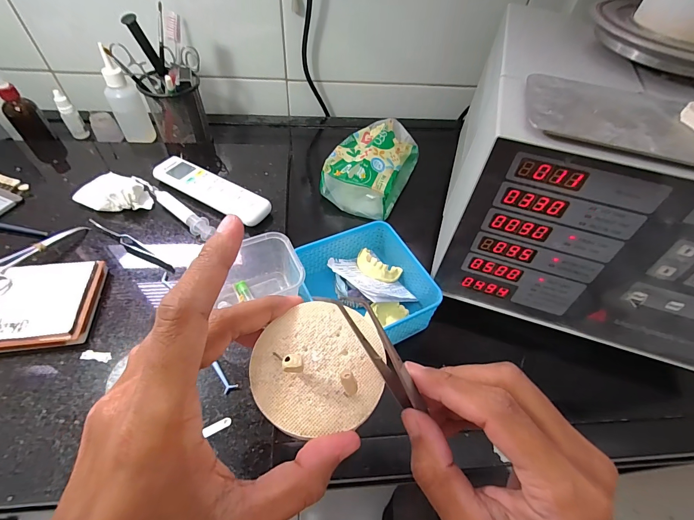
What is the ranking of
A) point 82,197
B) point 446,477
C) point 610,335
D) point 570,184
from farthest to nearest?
1. point 82,197
2. point 610,335
3. point 570,184
4. point 446,477

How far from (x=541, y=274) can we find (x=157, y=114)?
1.980ft

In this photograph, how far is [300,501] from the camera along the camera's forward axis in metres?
0.138

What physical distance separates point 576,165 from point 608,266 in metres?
0.112

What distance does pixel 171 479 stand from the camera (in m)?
0.112

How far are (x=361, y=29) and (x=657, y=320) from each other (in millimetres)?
675

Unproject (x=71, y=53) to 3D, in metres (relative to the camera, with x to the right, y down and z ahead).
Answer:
(-0.503, -0.378, 0.618)

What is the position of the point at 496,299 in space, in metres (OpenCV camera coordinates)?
(0.169, 0.045, 0.382)

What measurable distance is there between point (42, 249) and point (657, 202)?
2.015 feet

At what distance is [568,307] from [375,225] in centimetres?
22.9

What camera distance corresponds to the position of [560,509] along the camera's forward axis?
0.421 ft

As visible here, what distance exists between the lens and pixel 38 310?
345 millimetres

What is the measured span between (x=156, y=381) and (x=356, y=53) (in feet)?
2.443

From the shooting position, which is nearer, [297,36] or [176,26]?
[176,26]

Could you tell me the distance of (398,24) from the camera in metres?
0.655

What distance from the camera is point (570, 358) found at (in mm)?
450

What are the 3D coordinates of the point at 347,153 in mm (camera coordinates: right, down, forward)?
(0, -170, 539)

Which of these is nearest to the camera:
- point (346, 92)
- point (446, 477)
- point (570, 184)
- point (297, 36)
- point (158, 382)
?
point (158, 382)

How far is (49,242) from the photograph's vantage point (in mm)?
399

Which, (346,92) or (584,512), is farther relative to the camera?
(346,92)

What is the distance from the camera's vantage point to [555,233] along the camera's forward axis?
313mm

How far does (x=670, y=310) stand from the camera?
0.327 m

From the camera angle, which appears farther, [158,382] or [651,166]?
[651,166]
